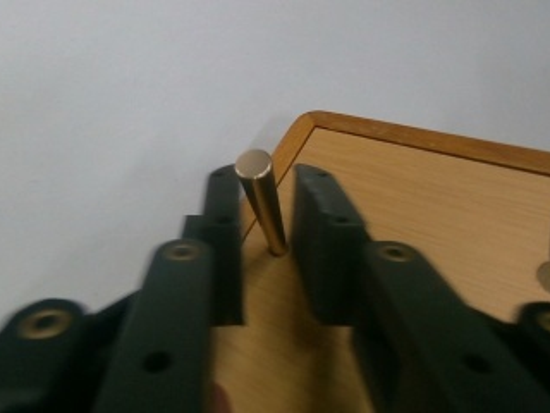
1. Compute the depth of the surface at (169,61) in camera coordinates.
Maybe 15.9 centimetres.
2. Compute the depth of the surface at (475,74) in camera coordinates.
Maybe 21.7 centimetres.
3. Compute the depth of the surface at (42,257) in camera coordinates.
Maybe 11.4 centimetres.
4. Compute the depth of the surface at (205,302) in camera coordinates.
Maybe 6.2 centimetres.
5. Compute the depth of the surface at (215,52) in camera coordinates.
Maybe 16.9 centimetres.
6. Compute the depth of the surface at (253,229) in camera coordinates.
Maybe 12.2 centimetres.
